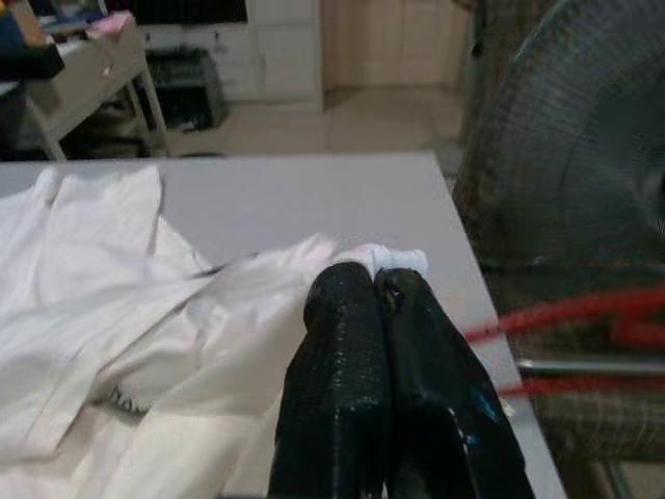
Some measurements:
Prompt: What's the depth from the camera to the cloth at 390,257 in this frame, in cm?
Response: Approximately 10.7 cm.

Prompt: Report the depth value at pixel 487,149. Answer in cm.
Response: The camera is 51.6 cm from pixel 487,149.

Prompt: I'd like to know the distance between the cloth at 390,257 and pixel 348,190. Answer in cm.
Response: My estimate is 36.6 cm.

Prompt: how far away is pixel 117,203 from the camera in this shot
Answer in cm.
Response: Around 43.5 cm.

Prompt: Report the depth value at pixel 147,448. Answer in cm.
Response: Its depth is about 22.2 cm.

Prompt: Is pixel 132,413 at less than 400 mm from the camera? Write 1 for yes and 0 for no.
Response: 1

